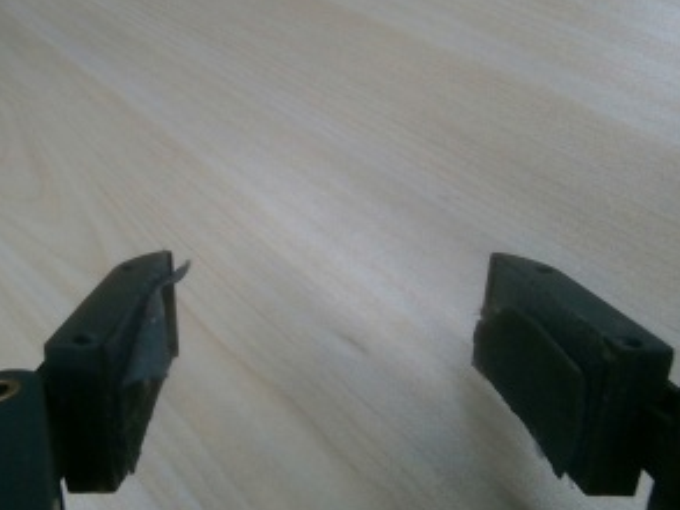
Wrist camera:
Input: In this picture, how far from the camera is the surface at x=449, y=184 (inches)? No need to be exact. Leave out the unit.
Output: 6
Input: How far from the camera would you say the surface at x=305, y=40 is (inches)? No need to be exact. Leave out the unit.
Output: 7
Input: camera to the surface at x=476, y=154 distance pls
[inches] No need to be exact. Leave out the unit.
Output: 6
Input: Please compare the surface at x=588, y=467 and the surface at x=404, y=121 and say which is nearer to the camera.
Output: surface at x=588, y=467
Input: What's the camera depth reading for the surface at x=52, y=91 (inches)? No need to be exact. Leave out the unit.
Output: 8
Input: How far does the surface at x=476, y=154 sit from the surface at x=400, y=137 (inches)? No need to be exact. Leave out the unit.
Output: 1
